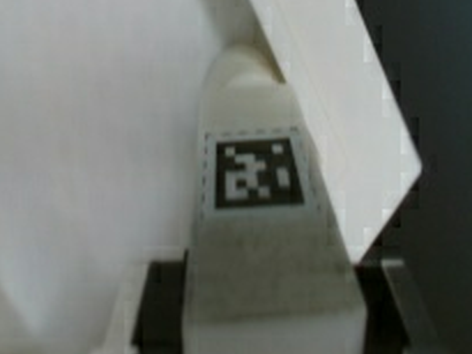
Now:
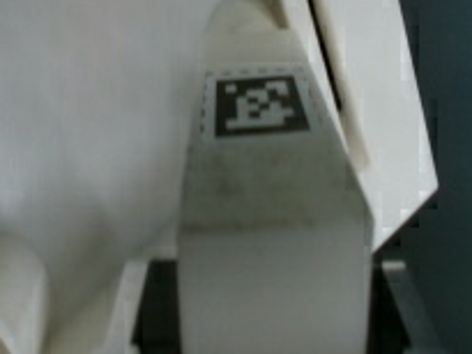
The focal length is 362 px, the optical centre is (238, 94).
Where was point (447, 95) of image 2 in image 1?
[424, 96]
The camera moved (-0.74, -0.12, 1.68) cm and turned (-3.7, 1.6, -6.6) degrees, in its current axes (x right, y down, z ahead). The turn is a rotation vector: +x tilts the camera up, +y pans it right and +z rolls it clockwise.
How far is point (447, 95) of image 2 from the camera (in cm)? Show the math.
In image 1: (424, 96)
Lens distortion: small
Without the rotation = (424, 96) rotated by (3.7, -1.6, 6.6) degrees = (411, 93)
Parallax in x = 411 - 447 = -36 px
Pixels from centre = 411 - 238 = 173 px
Depth = (focal length * move right - pixels from centre * move ahead) / parallax = (362 * (-0.74) - 173 * 1.68) / (-36) = (-267.88 - 290.64) / (-36) = -558.52 / (-36) = 15.5 cm
